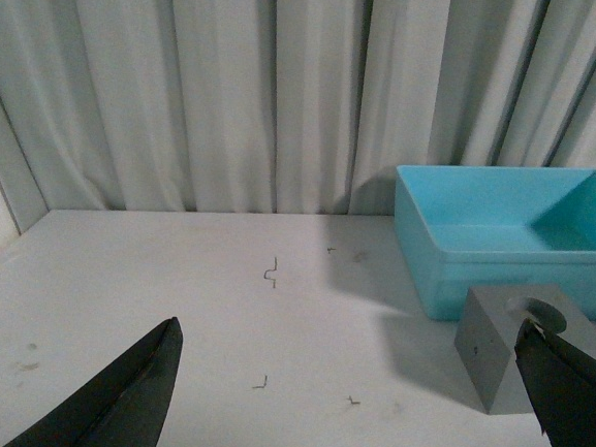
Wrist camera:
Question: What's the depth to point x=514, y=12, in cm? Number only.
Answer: 52.8

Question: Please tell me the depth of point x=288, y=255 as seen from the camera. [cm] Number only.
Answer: 59.0

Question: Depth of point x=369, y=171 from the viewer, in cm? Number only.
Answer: 64.3

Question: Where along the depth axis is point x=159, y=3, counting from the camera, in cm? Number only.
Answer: 52.9

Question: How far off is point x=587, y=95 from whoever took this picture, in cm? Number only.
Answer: 58.2

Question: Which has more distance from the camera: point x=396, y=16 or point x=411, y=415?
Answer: point x=396, y=16

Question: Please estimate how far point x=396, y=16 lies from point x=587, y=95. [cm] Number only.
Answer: 30.6

